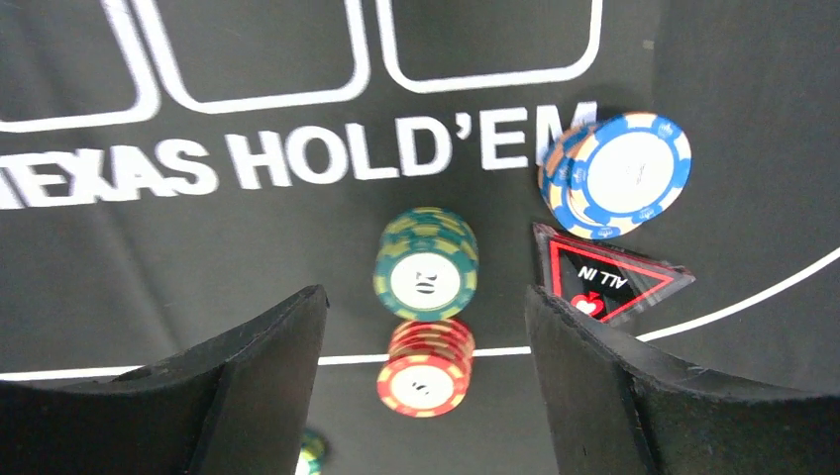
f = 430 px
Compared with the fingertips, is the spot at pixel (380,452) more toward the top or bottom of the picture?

The spot at pixel (380,452) is closer to the bottom edge than the fingertips.

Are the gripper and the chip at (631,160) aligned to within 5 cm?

No

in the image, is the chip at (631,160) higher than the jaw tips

Yes.

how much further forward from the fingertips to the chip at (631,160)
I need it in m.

I'd say 0.035 m.

